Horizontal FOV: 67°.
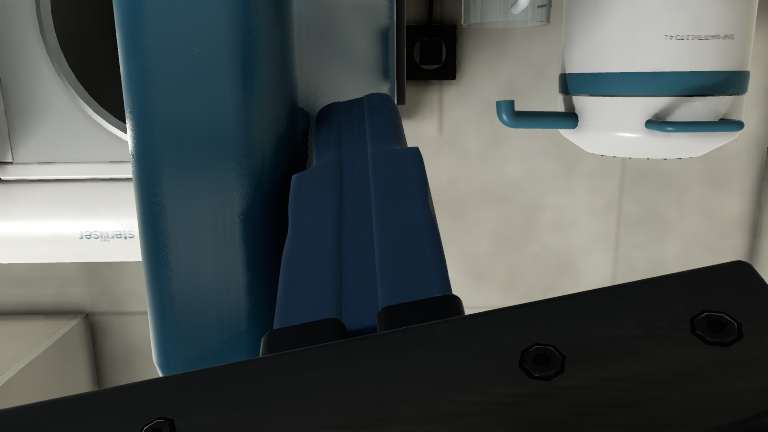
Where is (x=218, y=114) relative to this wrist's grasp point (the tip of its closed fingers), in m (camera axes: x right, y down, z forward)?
(-0.029, -0.002, -0.033)

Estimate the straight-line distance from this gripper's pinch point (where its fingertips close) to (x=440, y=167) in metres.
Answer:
0.814

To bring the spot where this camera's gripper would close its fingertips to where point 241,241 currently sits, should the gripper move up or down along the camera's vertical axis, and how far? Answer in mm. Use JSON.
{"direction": "down", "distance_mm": 24}

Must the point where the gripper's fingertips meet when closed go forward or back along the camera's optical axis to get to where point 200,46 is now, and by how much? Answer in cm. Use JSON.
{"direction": "back", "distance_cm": 3.6}

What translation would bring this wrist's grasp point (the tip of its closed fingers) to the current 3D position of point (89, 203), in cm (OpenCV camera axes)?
(-25.0, 0.8, 35.0)

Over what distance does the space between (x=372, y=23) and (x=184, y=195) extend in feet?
0.588

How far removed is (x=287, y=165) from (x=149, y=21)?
4.0 cm

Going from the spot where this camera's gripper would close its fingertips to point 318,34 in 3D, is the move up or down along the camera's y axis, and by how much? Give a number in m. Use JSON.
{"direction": "up", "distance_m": 0.028}

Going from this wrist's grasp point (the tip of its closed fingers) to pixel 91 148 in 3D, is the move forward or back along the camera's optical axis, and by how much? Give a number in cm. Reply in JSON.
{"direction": "forward", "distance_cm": 34.0}

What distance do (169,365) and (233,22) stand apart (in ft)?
0.257

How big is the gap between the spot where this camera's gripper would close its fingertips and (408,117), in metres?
0.800

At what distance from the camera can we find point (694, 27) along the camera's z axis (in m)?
0.617

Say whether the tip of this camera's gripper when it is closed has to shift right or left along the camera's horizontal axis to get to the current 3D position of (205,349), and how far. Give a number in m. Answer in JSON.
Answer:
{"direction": "left", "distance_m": 0.036}

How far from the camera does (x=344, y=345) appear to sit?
0.225 feet

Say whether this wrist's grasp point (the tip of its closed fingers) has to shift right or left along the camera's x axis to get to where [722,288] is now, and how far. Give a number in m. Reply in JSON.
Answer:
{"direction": "right", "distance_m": 0.041}

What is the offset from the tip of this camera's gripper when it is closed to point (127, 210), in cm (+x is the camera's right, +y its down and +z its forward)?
(-21.8, 1.4, 35.1)

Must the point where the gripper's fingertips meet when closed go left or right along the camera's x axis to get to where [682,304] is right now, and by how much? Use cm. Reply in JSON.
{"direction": "right", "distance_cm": 3.7}

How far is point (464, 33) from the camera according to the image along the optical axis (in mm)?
910

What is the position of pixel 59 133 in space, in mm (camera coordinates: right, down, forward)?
(-273, -69, 489)

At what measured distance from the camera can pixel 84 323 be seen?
994 millimetres
